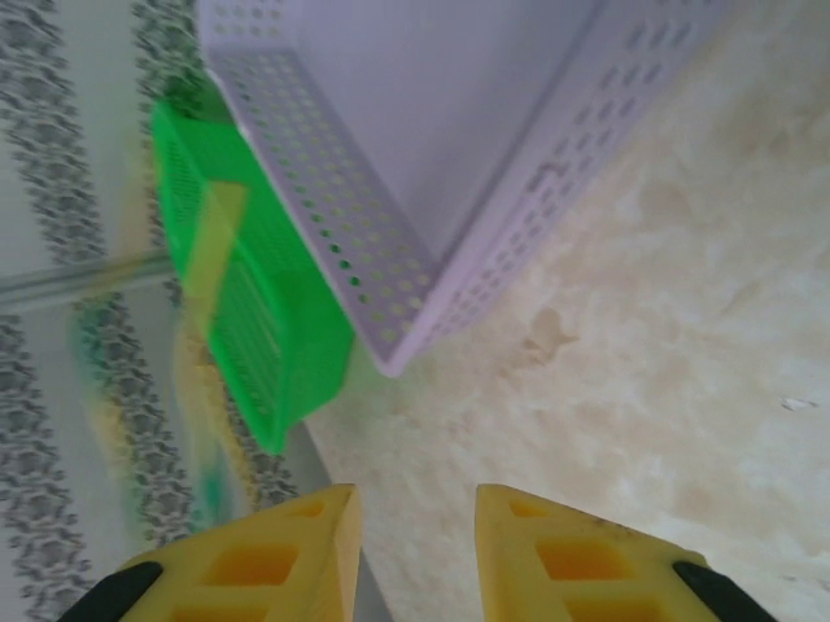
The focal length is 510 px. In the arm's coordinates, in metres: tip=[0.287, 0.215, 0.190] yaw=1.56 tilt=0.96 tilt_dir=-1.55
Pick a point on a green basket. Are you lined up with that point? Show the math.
Green basket: at (280, 336)
Spot straight below the gripper: (820, 281)
Offset right in the image ~ -0.304 m
Offset up in the image ~ -0.130 m
Image right, in the arm's axes = (cos(yaw), sin(yaw)) = (cos(1.56), sin(1.56)) = (0.011, 1.000)
Image up, in the arm's axes = (-sin(yaw), cos(yaw)) = (-1.000, 0.011)
Move = offset right * image right + offset up * image up = -0.304 * (0.011, 1.000) + (-0.130) * (-1.000, 0.011) = (0.127, -0.305) m
Goal = tip + move = (0.287, 0.215) + (0.127, -0.305) = (0.414, -0.090) m
Distance to move = sqrt(0.127**2 + (-0.305)**2) = 0.330 m
Lined up (within 0.02 m)? 0.330 >= 0.02, so no
